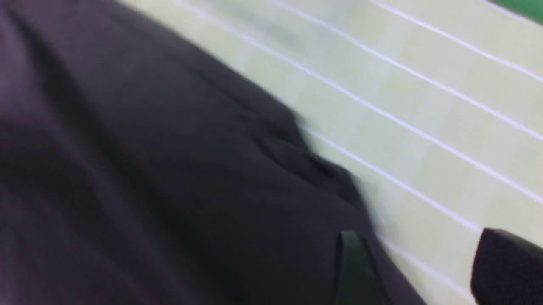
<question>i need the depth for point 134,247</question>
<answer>approximately 25.9cm</answer>
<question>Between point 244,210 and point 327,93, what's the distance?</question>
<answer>approximately 10.4cm</answer>
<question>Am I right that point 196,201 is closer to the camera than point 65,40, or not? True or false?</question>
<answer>true</answer>
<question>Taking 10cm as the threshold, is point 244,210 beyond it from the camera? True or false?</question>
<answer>true</answer>
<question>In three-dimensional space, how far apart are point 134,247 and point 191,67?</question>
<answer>approximately 13.6cm</answer>
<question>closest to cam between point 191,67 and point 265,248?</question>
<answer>point 265,248</answer>
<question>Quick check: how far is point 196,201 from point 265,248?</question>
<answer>approximately 5.6cm</answer>
